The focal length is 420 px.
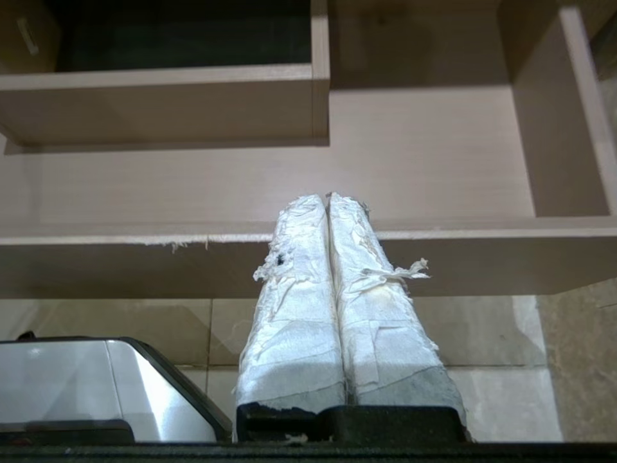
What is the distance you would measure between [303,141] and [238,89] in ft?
0.370

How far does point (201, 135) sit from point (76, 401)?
32.5cm

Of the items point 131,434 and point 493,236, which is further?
point 131,434

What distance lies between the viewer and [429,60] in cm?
53.8

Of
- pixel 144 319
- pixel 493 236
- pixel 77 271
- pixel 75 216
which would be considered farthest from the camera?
pixel 144 319

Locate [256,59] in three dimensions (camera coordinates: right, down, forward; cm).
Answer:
(-7.4, -24.2, 58.0)

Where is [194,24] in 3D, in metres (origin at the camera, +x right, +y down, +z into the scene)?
(-0.168, -0.305, 0.601)

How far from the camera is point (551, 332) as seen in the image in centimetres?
62.8

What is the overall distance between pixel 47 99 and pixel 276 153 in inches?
9.97

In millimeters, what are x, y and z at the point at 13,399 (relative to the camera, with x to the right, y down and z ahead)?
(-313, 179, 422)

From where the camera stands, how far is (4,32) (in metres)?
0.477

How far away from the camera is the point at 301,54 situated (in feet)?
1.908

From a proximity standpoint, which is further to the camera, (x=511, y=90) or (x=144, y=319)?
(x=144, y=319)

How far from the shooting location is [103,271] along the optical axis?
34.8cm

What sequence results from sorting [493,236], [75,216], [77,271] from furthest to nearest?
[75,216] > [77,271] > [493,236]

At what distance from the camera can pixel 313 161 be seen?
49.5 cm

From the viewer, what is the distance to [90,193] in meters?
0.487

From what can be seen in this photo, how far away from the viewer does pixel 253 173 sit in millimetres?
491

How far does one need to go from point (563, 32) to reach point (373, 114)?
204 mm

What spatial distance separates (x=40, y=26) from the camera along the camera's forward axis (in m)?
0.543

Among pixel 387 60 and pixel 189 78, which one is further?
pixel 387 60

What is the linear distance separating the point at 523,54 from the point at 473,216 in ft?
0.653

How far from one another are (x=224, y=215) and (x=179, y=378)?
0.193 m
